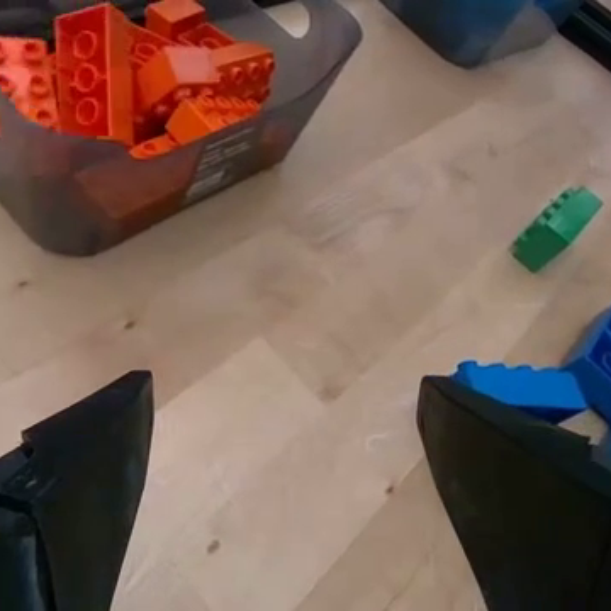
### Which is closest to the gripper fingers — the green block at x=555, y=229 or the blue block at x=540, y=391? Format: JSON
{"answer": "blue block"}

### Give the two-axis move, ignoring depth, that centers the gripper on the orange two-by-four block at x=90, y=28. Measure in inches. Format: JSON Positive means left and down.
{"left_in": 3.2, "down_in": -3.7}

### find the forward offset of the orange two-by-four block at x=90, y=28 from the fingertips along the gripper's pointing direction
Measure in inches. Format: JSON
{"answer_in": 7.7}

